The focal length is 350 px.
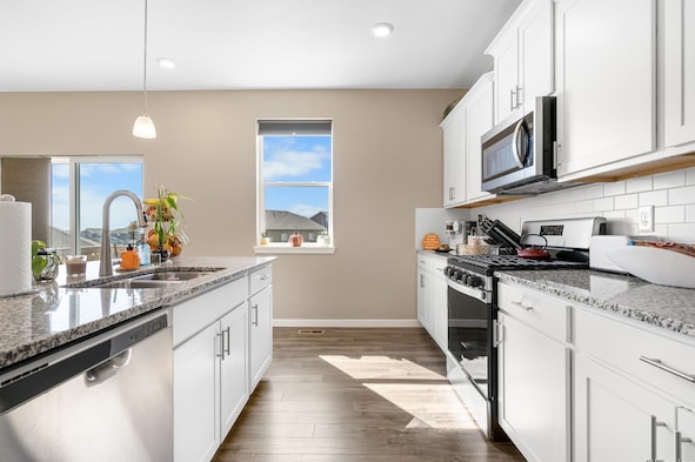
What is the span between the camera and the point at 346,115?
3.91 m

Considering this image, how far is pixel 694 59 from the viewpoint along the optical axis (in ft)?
3.59

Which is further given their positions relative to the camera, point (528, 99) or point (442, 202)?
point (442, 202)

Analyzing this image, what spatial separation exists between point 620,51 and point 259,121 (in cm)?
338

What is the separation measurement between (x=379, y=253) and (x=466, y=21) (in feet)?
7.68

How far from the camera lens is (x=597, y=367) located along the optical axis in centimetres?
111

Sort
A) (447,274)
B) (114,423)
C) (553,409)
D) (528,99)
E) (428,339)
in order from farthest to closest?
(428,339)
(447,274)
(528,99)
(553,409)
(114,423)

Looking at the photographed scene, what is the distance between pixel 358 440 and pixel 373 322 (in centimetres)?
210

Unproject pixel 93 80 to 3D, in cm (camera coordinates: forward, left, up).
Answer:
(366, 273, 162)

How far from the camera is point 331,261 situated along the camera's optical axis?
3.95 m

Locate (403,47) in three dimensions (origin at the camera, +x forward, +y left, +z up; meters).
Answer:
(3.01, -0.49, 1.61)

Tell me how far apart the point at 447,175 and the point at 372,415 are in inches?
101

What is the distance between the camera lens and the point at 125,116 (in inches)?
156

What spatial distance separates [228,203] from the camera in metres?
3.98

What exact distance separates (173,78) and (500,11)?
10.3 ft

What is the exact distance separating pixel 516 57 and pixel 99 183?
176 inches

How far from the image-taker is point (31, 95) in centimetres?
394

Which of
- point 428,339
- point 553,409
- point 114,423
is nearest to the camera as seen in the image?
point 114,423

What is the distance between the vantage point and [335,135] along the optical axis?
3.91 metres

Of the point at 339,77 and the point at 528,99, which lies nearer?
the point at 528,99

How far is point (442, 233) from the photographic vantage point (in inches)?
154

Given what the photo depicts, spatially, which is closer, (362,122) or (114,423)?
(114,423)

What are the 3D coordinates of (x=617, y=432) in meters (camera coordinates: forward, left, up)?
(1.03, -0.79, -0.58)
